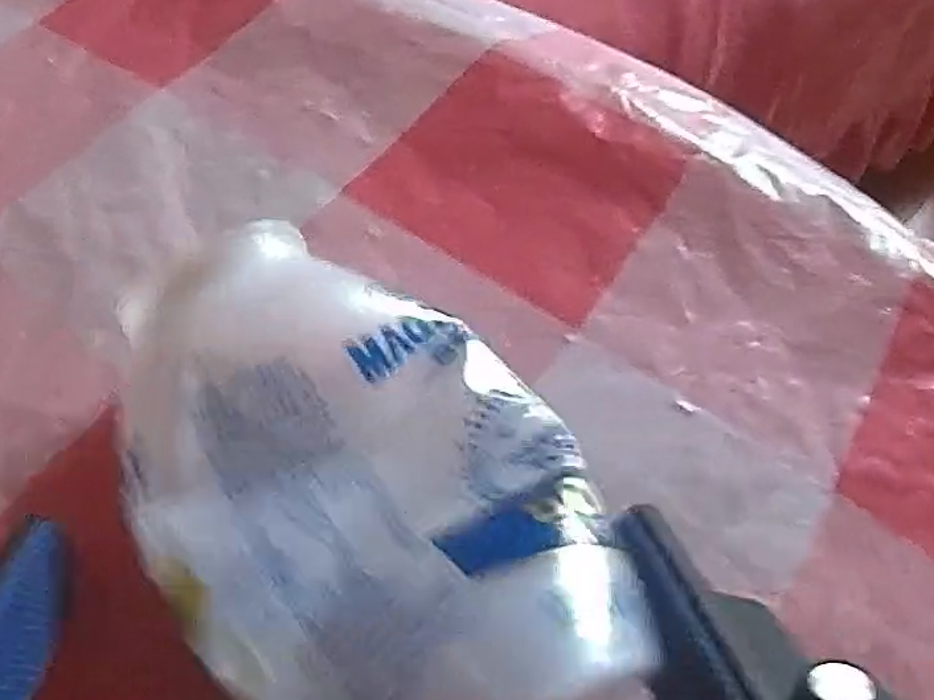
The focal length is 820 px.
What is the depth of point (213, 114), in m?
0.18
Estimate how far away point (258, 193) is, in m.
0.17
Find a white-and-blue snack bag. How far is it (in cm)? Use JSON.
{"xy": [375, 535], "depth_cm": 9.3}
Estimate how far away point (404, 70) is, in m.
0.19
